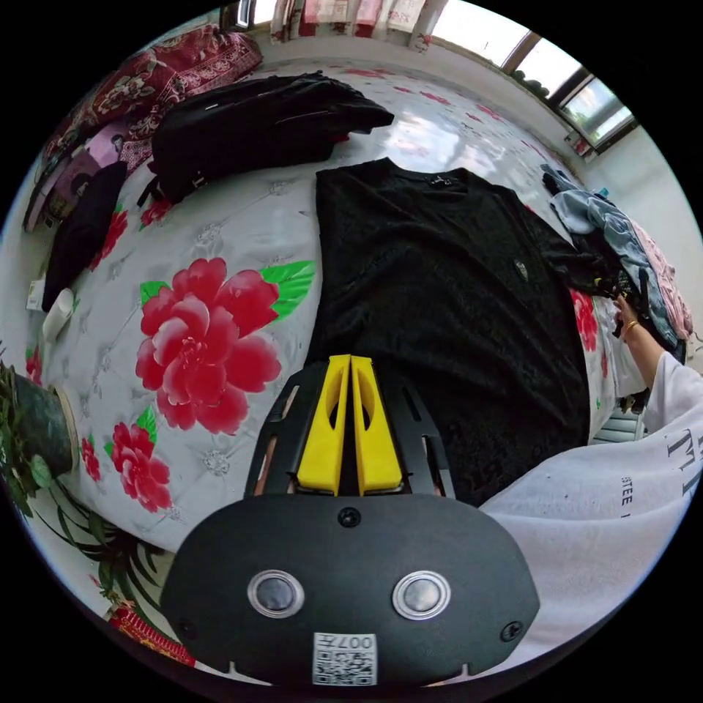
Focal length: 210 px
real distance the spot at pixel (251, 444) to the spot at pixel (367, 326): 0.173m.
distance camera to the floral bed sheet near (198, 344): 0.187m.
